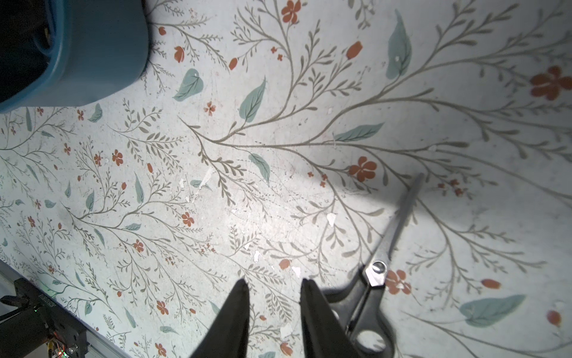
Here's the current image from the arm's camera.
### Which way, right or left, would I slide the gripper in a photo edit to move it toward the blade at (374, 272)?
right

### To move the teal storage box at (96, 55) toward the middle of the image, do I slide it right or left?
right

